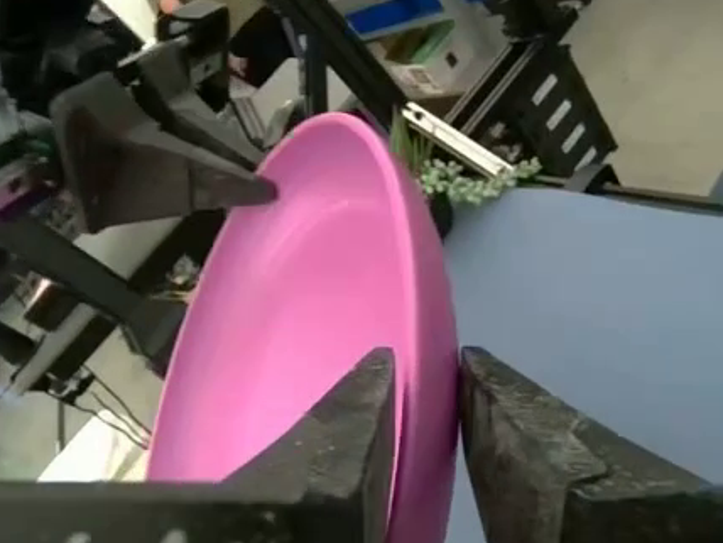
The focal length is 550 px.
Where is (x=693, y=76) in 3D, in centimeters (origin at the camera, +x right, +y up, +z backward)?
(110.3, 64.5, -178.6)

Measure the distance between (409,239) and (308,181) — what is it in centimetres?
10.6

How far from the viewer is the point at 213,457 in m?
0.208

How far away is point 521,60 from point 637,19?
1.938m

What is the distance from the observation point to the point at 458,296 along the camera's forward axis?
0.521 metres

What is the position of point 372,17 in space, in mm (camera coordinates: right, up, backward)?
(57, 1286, -2808)

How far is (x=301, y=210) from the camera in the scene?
20.8 centimetres

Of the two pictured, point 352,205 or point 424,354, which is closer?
point 424,354

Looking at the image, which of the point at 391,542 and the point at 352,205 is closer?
the point at 391,542

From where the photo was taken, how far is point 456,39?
2371 mm

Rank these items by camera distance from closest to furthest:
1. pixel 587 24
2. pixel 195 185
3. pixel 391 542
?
1. pixel 391 542
2. pixel 195 185
3. pixel 587 24

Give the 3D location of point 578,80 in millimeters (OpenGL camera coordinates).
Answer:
(289, 254, -723)

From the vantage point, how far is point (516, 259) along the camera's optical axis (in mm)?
500

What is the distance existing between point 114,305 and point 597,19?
8.383 feet

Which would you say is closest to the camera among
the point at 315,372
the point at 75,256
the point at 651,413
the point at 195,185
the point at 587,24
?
the point at 315,372

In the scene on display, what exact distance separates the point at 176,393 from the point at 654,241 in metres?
0.358

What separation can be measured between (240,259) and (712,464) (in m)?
0.275

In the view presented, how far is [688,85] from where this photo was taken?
1780mm

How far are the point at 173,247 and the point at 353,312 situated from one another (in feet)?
2.341

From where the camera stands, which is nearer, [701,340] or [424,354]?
[424,354]

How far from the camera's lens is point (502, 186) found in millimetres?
582

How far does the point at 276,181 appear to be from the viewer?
8.39 inches

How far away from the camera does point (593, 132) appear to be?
748 mm
